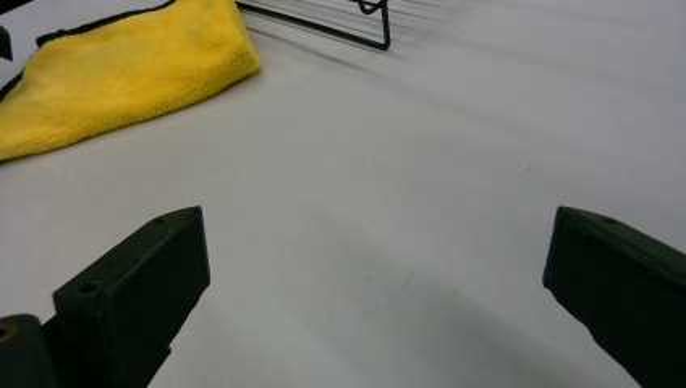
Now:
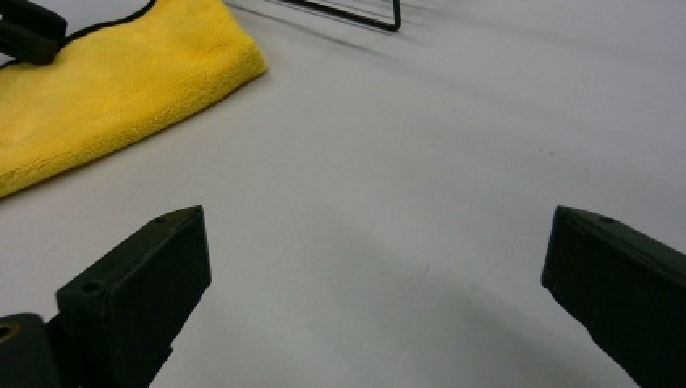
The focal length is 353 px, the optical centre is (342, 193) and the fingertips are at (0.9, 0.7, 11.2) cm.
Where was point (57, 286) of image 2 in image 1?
[54, 286]
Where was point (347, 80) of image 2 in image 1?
[338, 94]
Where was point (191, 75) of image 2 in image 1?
[188, 69]
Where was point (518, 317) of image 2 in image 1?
[495, 322]
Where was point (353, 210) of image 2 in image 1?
[342, 218]
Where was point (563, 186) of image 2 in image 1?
[538, 199]
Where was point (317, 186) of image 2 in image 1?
[309, 192]
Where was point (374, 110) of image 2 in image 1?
[363, 124]
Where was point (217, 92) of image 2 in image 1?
[209, 87]
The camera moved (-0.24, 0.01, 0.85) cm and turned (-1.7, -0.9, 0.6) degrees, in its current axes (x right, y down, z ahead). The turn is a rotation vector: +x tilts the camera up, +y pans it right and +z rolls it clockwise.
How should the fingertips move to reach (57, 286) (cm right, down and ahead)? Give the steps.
Match in image 1: (54, 286)
Lens distortion: small
Corrected for the turn = (54, 286) rotated by (1.7, 0.9, -0.6) degrees = (66, 277)
Disparity in x = 66 - 57 = 9 px, too small to triangulate
Depth ≈ 16.6 cm
Right of the camera ≈ -13.6 cm
Down from the camera ≈ 4.4 cm
Offset = (right, down, depth) - fingertips = (-13.6, 4.4, 16.6) - (0.9, 0.7, 11.2) = (-14.5, 3.7, 5.4) cm
Would closing now pinch that exact spot? no
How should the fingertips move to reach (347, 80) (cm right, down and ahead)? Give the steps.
Match in image 1: (338, 94)
Lens distortion: small
Corrected for the turn = (338, 94) rotated by (1.7, 0.9, -0.6) degrees = (342, 83)
Disparity in x = 342 - 347 = -5 px, too small to triangulate
Depth ≈ 21.9 cm
Right of the camera = (x - centre x) · depth / focal length = (347 - 342) · 21.9 / 353 = 0.3 cm
Down from the camera = (y - centre y) · depth / focal length = (80 - 193) · 21.9 / 353 = -7.0 cm
Offset = (right, down, depth) - fingertips = (0.3, -7.0, 21.9) - (0.9, 0.7, 11.2) = (-0.6, -7.7, 10.7) cm
Would closing now pinch that exact spot? no
